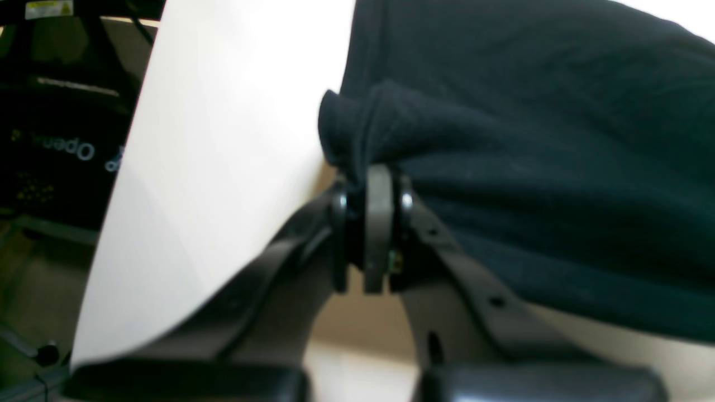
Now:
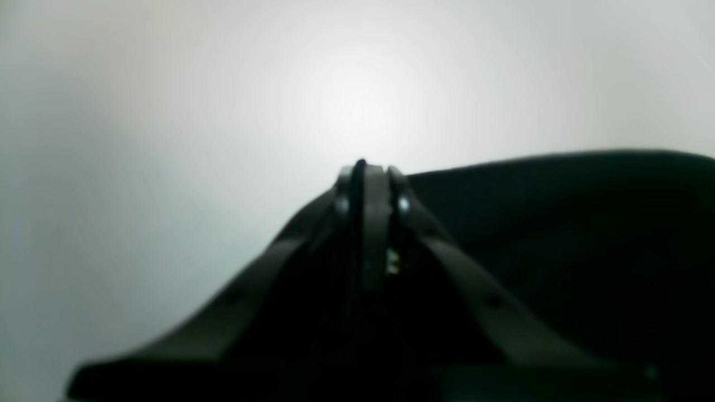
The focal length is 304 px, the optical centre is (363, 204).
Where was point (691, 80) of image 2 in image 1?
out of view
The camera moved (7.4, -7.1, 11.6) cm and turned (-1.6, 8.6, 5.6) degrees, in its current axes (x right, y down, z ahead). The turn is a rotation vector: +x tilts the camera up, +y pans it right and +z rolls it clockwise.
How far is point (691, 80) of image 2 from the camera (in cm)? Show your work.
Same point in image 1: out of view, so can't triangulate
Depth ≈ 15.3 cm
